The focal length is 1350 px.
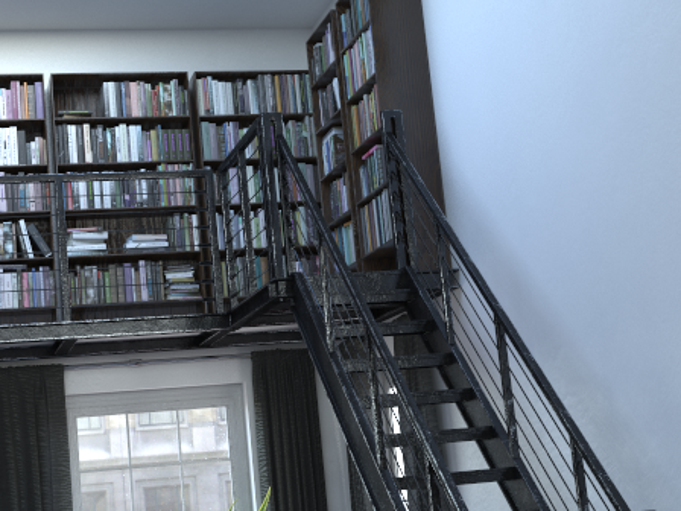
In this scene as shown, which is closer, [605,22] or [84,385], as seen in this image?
[605,22]

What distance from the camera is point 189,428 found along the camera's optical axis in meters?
8.44

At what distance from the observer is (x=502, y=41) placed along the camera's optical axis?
6101 mm

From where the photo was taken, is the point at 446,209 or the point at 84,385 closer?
the point at 446,209

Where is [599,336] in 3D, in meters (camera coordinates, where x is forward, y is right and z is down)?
(5.36, 1.01, 0.32)

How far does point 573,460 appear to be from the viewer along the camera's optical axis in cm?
496

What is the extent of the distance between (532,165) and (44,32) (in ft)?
12.9

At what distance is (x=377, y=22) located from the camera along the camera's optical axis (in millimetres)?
6937

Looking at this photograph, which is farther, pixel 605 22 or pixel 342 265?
pixel 342 265

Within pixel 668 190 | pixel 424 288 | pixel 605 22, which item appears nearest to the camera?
pixel 668 190

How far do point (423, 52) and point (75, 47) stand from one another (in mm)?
2650

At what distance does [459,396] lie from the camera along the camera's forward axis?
19.3ft

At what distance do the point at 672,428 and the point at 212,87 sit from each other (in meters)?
4.43

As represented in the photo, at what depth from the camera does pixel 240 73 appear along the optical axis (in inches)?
336

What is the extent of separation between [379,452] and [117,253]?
11.5ft

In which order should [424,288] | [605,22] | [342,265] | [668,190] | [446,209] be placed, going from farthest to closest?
[446,209]
[424,288]
[342,265]
[605,22]
[668,190]

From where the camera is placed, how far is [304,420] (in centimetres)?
839

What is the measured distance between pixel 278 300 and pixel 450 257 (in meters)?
0.92

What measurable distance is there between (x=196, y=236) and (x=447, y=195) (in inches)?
80.1

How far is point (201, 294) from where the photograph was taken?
27.1 ft

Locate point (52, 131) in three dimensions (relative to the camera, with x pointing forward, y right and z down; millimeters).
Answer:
(8213, -1777, -764)

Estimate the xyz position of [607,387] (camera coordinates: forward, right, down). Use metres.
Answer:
(5.32, 1.04, 0.51)

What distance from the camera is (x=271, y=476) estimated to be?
825 cm
